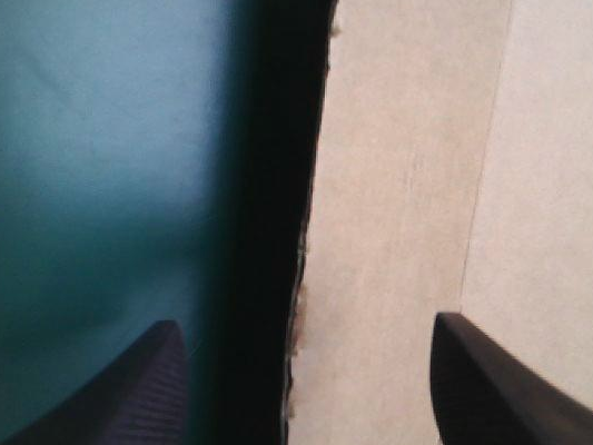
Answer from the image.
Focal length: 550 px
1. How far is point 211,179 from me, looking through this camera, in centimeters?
15.9cm
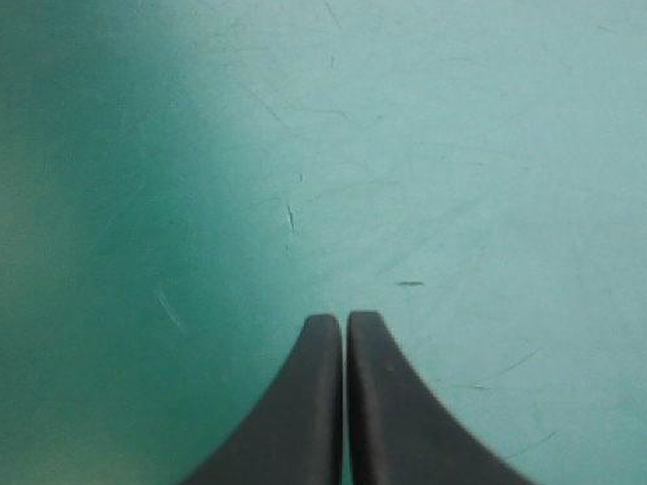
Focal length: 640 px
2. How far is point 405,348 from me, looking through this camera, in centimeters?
22.1cm
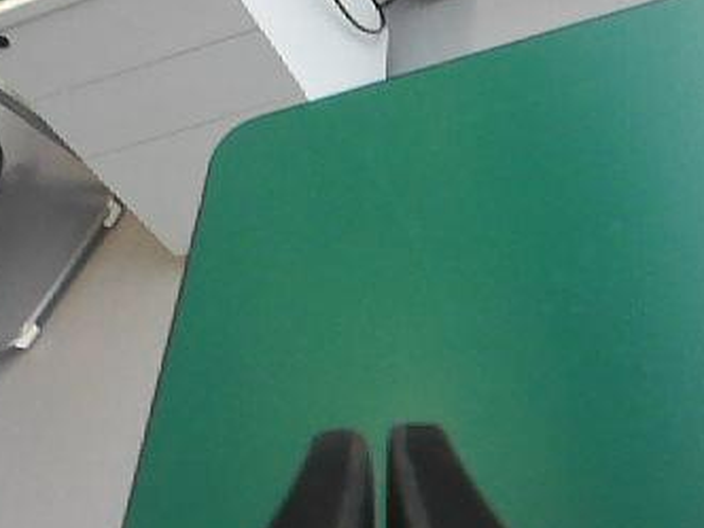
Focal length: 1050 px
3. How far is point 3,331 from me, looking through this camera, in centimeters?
213.0cm
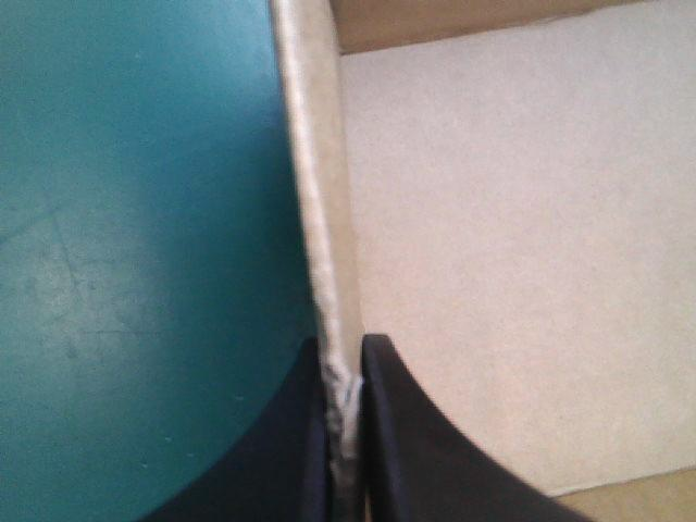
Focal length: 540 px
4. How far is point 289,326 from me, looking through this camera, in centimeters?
18.9cm
